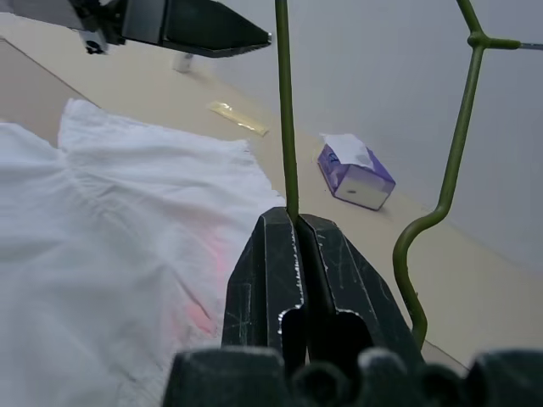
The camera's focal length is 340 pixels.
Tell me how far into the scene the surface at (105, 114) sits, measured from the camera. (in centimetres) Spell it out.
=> forty-three centimetres
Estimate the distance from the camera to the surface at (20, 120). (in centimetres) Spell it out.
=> thirty-five centimetres
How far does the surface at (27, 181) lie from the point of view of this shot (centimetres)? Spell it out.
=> twenty-seven centimetres
